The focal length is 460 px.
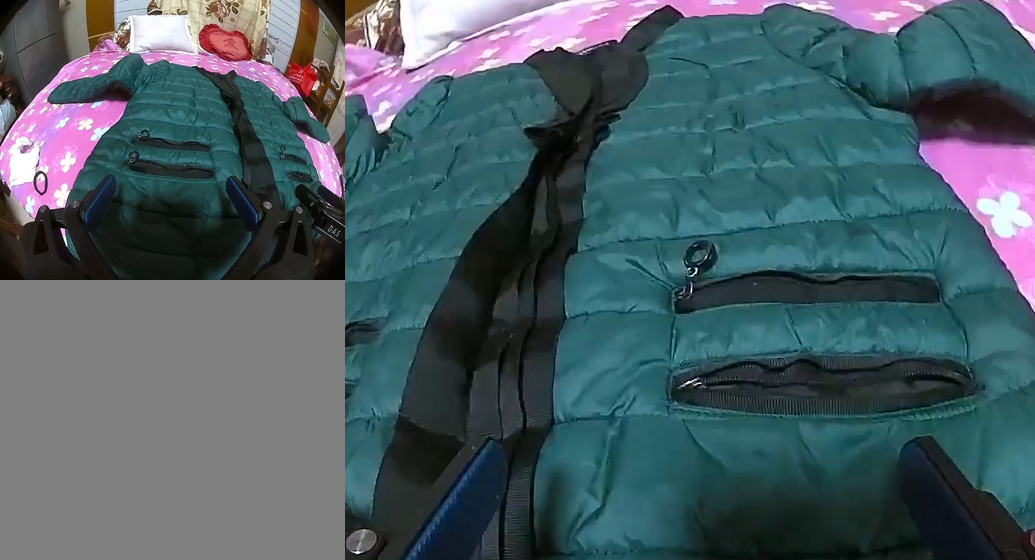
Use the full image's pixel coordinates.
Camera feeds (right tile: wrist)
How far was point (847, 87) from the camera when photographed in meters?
0.287

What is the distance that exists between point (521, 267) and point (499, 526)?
12.6 cm

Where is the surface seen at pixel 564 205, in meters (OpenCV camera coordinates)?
(-0.068, -0.041, 0.243)

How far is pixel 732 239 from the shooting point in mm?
202

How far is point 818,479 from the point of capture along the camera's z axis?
12.5 centimetres

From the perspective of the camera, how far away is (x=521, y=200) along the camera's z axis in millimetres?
241

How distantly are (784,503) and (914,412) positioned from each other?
55 millimetres

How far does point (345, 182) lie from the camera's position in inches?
12.66

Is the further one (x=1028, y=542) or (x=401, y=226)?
(x=401, y=226)

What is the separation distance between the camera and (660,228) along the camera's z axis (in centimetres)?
21.6

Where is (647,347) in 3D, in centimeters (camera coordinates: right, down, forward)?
(-1.6, 2.5, 17.1)

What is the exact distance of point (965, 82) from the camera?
0.229m

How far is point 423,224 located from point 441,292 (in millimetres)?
82

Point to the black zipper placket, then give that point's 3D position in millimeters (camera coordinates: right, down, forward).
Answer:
(533, 256), at (-76, -12, 219)

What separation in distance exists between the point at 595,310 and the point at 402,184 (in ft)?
0.779

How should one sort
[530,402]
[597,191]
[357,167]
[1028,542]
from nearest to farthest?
[1028,542] → [530,402] → [597,191] → [357,167]

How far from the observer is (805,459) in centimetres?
13.0

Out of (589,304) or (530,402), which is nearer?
(530,402)
